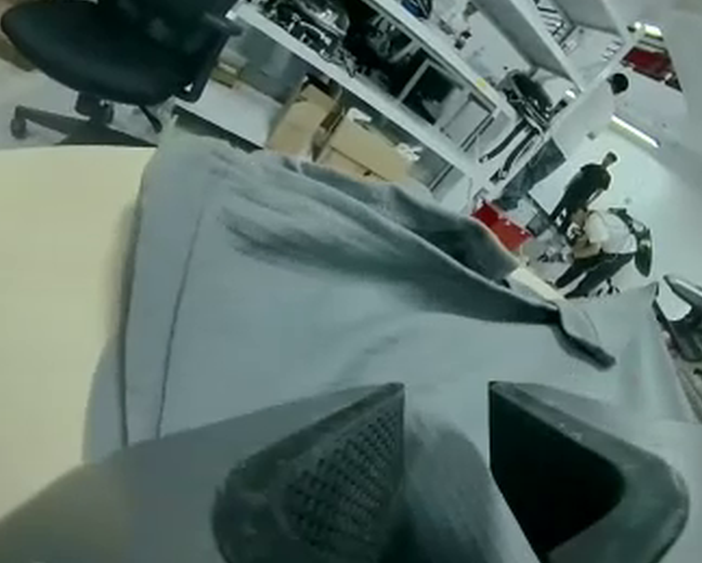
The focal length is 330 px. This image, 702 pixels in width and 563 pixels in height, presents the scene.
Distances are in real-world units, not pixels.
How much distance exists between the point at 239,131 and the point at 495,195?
1.50 meters

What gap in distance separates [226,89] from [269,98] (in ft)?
0.90

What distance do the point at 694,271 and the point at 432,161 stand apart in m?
4.21

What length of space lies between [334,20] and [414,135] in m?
0.68

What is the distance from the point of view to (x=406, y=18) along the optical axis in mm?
1114

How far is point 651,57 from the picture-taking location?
2833mm

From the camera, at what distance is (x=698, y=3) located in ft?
3.13

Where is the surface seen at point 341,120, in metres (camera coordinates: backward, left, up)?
(-1.386, 0.069, 0.721)

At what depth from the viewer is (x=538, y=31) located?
1132 mm

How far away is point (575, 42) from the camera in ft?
4.77

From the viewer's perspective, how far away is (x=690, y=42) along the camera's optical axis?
4.352 ft

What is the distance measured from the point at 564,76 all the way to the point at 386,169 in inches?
49.74

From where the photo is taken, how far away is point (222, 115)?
1.39 m

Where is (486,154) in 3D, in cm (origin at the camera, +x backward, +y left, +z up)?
(-158.7, -72.2, 69.3)

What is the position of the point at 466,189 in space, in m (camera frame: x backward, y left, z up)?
(-2.134, -0.802, 0.647)

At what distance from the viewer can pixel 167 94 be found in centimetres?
75.8

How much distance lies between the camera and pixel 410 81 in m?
2.96
